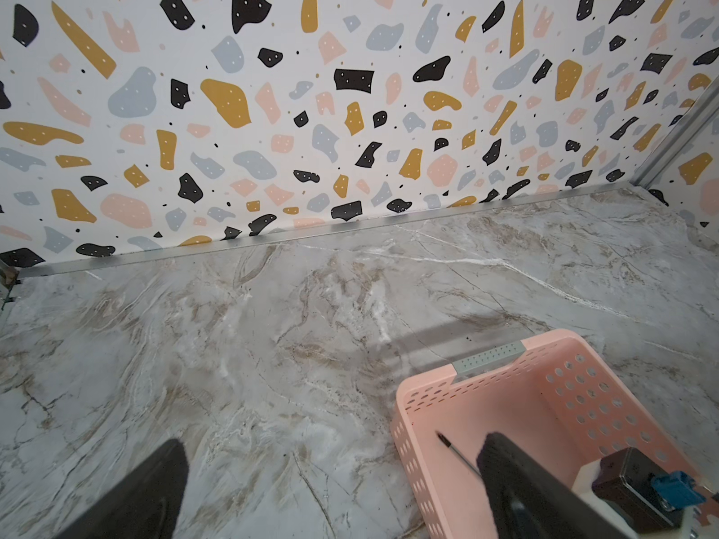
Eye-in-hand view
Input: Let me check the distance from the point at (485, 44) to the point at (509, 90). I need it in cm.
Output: approx. 8.6 centimeters
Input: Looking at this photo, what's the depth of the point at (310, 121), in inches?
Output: approx. 16.1 inches
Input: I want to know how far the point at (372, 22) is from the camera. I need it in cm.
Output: approx. 35.8 centimeters
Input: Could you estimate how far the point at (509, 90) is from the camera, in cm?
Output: approx. 47.9 centimeters
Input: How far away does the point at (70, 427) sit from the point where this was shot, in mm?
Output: approx. 280 millimeters
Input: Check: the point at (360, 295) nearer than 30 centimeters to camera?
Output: no
